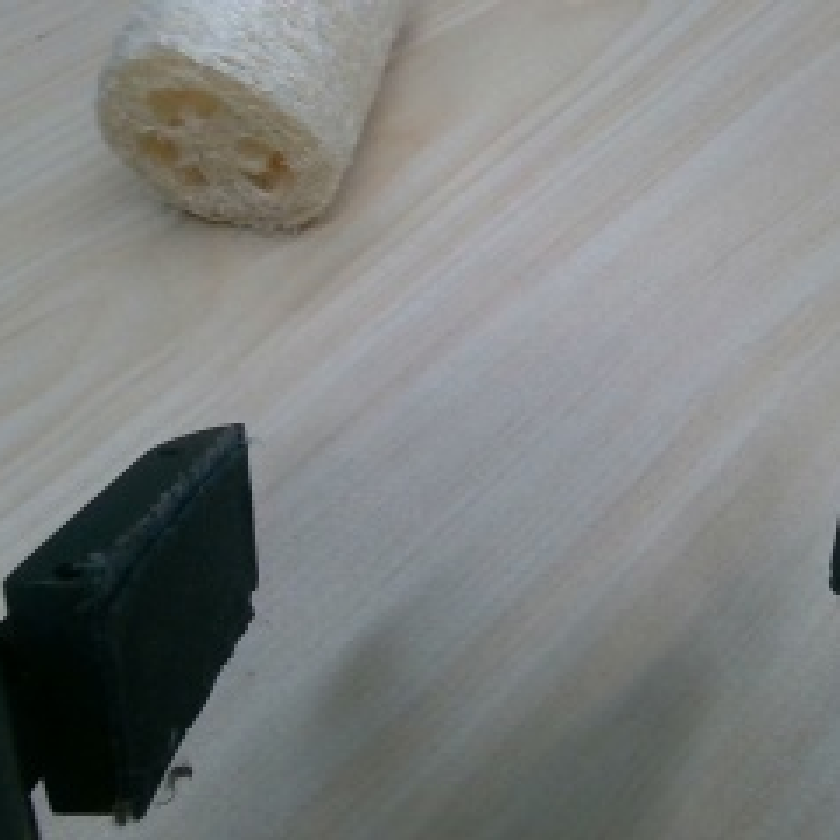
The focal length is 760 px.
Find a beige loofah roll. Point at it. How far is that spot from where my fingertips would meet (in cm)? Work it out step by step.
Where the fingertips would meet: pixel (544, 470), depth ≈ 11.4 cm
Beige loofah roll: pixel (239, 78), depth ≈ 13.1 cm
Forward = object depth − fingertip depth = 13.1 − 11.4 = 1.7 cm
Right of the fingertips ≈ -5.1 cm
Down from the fingertips ≈ -6.7 cm
Distance = √(forward² + right² + down²) = √(1.7² + (-5.1)² + (-6.7)²) = 8.6 cm
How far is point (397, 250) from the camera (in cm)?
16.6
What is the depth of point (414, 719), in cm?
12.1
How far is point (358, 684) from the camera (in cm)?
12.3
